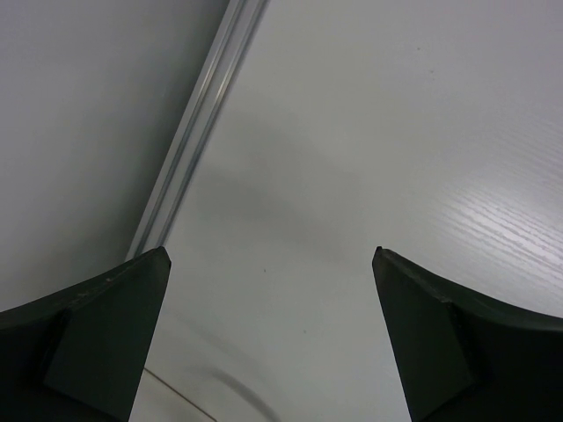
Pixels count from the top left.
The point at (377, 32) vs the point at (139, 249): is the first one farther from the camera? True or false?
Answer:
false
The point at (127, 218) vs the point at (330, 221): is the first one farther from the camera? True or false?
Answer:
true
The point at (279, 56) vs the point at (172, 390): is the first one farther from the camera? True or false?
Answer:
false
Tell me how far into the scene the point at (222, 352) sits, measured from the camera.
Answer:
The point at (222, 352) sits 35.9 cm from the camera.
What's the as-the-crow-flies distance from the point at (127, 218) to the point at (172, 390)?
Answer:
The vector from the point at (127, 218) to the point at (172, 390) has a length of 23.5 cm.
